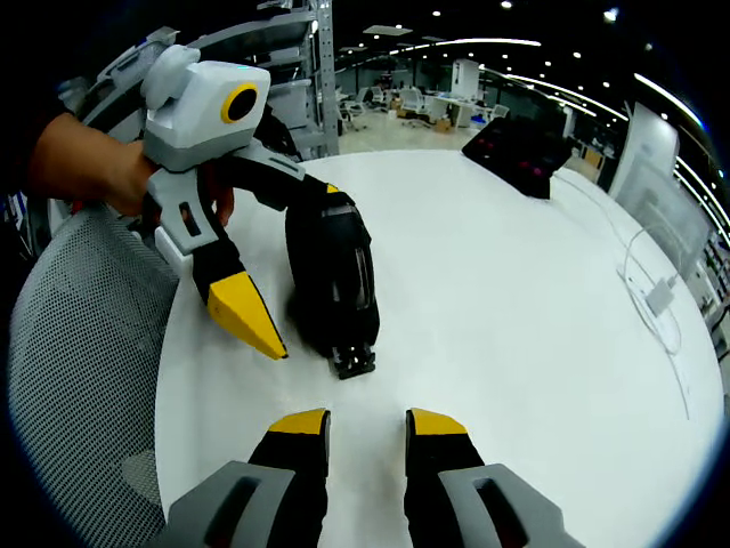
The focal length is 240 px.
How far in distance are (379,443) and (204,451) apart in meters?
0.12

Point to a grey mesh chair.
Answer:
[81, 341]

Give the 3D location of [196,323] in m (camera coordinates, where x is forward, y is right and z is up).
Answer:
(0.178, -0.155, -0.031)

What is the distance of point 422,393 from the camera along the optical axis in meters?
0.14

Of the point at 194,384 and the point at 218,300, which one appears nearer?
the point at 218,300

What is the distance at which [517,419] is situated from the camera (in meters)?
0.12

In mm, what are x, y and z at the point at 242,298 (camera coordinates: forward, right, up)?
(98, -56, -4)

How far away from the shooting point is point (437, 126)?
3045 millimetres

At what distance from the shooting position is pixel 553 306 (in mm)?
177

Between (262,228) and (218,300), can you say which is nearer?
(218,300)

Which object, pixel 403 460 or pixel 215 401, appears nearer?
pixel 403 460

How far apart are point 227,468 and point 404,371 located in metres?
0.12

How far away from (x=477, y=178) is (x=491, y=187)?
0.109ft

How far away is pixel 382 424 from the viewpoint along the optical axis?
0.422ft

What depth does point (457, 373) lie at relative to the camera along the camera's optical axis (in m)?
0.15

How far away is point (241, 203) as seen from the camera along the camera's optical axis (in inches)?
12.61

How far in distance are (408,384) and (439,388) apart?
0.02 meters

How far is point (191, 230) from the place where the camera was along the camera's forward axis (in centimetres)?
9.8
